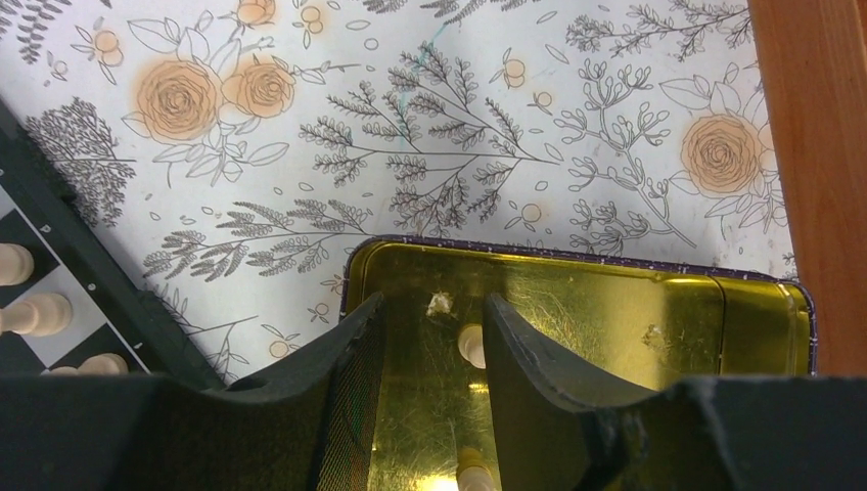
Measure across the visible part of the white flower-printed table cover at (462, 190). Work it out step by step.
Physical span ≈ 33.6 cm
Edges: (78, 190), (780, 190)
Span in the image = 780 − 78 = 702 px
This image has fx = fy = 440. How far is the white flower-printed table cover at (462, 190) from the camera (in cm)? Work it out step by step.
Distance from the camera = focal length × physical span / span in the image = 440 × 33.6 / 702 = 21.1 cm
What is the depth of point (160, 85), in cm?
20.8
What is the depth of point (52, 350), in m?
0.188
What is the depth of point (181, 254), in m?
0.206
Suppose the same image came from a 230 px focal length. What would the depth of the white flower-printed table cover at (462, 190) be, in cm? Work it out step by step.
Distance from the camera = focal length × physical span / span in the image = 230 × 33.6 / 702 = 11.0 cm
